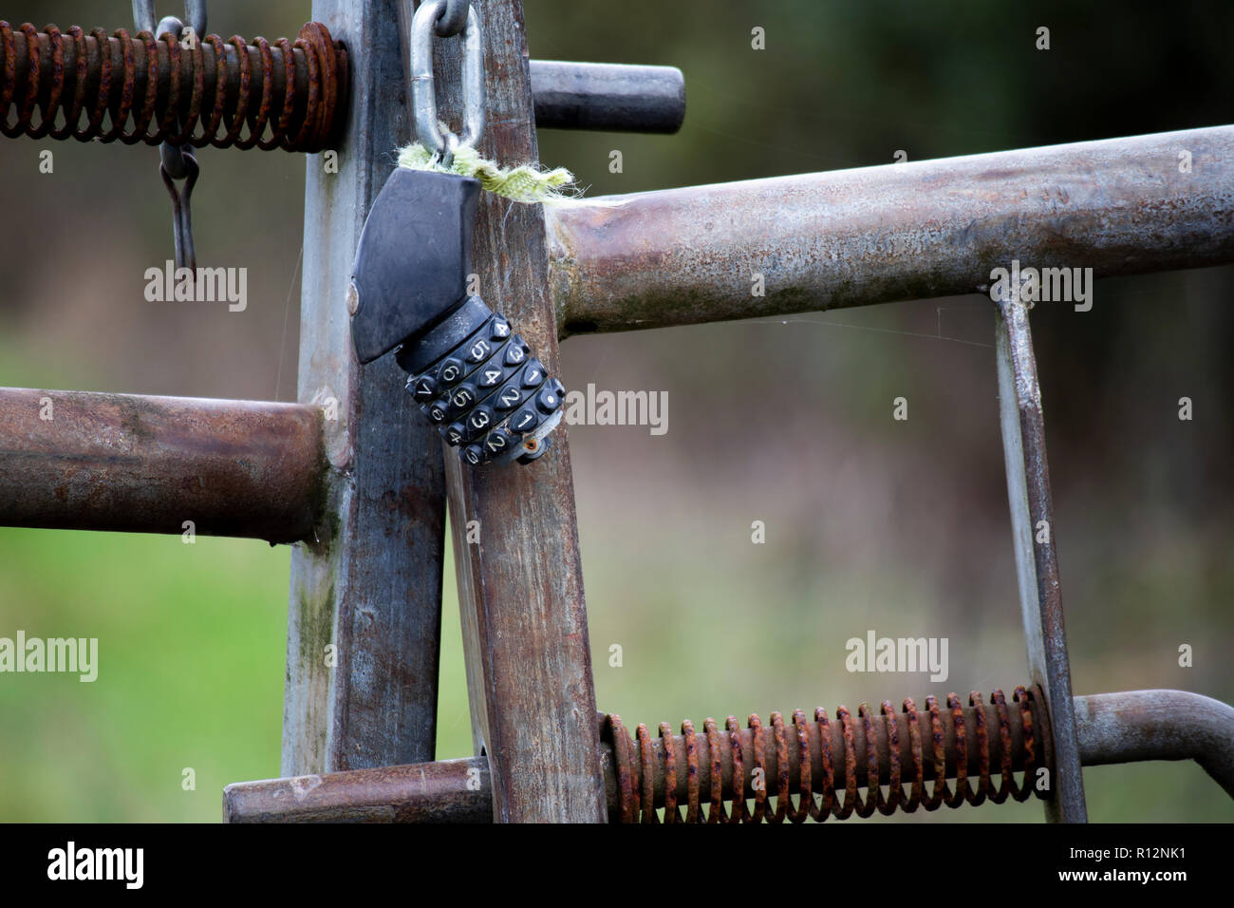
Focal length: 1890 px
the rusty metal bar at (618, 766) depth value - 47.2 centimetres
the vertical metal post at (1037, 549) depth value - 48.9 centimetres
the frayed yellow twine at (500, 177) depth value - 45.5 centimetres
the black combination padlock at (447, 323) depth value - 43.3 centimetres
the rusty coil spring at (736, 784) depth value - 48.4 centimetres
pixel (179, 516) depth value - 48.7 centimetres
